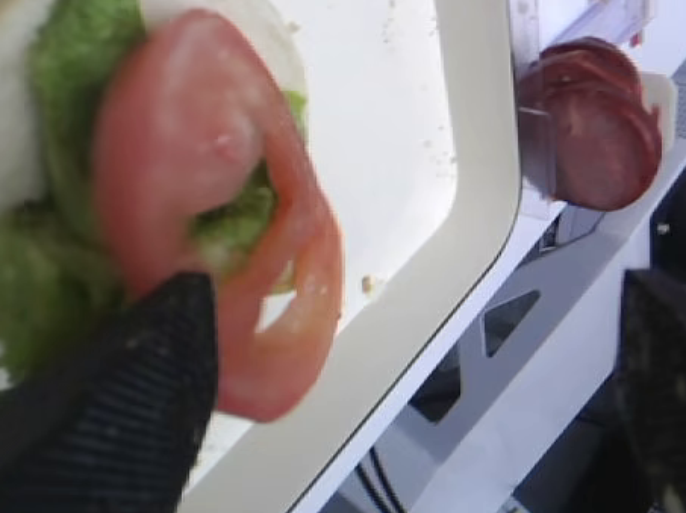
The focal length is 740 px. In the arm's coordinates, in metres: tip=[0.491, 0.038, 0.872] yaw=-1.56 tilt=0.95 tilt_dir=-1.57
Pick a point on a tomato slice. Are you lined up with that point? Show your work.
Tomato slice: at (202, 173)
Spot straight below the gripper: (216, 241)
Offset right in the picture: about -0.002 m
Offset up in the picture: about 0.015 m
Picture right, in the arm's axes = (cos(yaw), sin(yaw)) = (cos(-1.56), sin(-1.56)) = (0.011, -1.000)
Picture up, in the arm's axes = (-sin(yaw), cos(yaw)) = (1.000, 0.011)
Move = offset right * picture right + offset up * picture up = -0.002 * (0.011, -1.000) + 0.015 * (1.000, 0.011) = (0.015, 0.002) m
Target = tip + move = (0.491, 0.038) + (0.015, 0.002) = (0.506, 0.040) m
Length of the move = sqrt(0.015^2 + 0.002^2) = 0.015 m
Lined up (within 0.02 m)? 0.015 < 0.02, so yes
